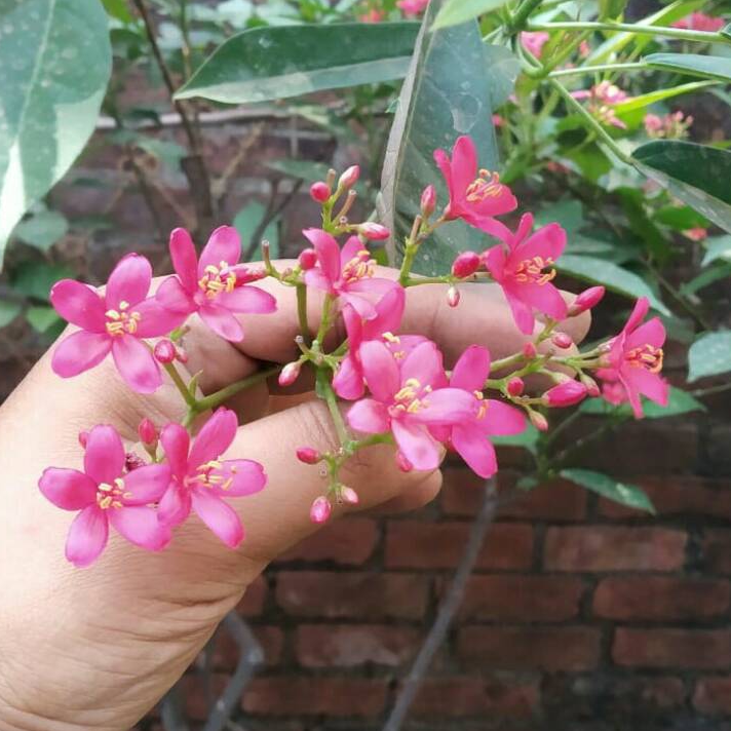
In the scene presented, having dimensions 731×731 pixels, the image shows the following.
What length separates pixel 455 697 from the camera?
1.16 meters

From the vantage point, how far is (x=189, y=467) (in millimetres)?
325

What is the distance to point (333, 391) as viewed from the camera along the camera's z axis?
1.21ft

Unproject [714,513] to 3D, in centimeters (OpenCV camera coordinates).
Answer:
(48, 20, 109)

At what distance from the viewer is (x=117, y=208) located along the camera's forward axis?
3.25 ft

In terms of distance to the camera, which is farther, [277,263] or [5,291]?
[5,291]

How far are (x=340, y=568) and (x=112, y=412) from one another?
2.24 feet

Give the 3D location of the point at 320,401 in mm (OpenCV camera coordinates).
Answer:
(-24, 19, 424)

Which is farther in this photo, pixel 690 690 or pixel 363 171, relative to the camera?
pixel 690 690

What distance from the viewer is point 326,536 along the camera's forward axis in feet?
3.51

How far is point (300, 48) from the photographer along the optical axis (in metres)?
0.43

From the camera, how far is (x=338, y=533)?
42.0 inches

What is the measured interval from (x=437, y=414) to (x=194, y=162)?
0.62m

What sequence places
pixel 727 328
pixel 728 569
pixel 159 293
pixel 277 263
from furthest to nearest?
pixel 728 569 > pixel 727 328 > pixel 277 263 > pixel 159 293

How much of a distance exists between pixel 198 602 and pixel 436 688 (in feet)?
2.60

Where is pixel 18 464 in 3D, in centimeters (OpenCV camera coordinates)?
(-20, 6, 45)

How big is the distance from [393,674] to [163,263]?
660mm

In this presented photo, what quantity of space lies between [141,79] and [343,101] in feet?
0.91

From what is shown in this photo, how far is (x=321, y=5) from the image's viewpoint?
81 cm

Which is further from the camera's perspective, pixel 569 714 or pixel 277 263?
pixel 569 714

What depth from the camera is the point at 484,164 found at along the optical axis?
39cm

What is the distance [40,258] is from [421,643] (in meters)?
0.72

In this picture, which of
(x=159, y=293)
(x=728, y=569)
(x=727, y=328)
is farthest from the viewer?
(x=728, y=569)
